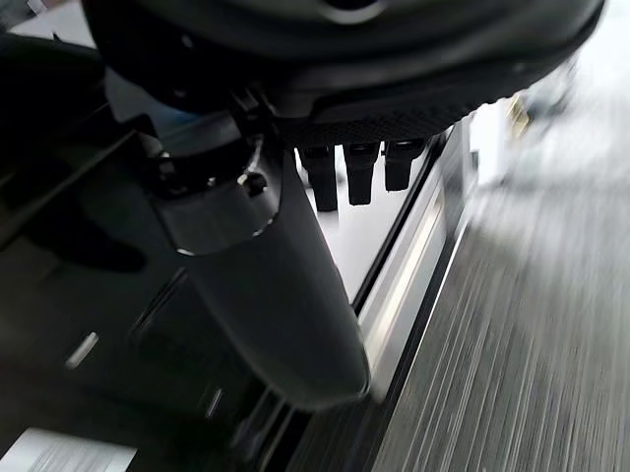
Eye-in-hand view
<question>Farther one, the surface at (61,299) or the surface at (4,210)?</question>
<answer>surface at (61,299)</answer>
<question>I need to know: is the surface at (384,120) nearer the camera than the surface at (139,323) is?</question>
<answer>yes</answer>
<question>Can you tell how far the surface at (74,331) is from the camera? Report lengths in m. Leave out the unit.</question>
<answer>0.141</answer>
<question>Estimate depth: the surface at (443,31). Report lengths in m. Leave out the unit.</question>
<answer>0.043</answer>
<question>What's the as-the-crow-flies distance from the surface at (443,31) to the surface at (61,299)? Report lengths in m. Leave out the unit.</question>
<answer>0.175</answer>
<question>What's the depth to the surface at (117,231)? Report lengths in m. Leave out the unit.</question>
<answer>0.108</answer>
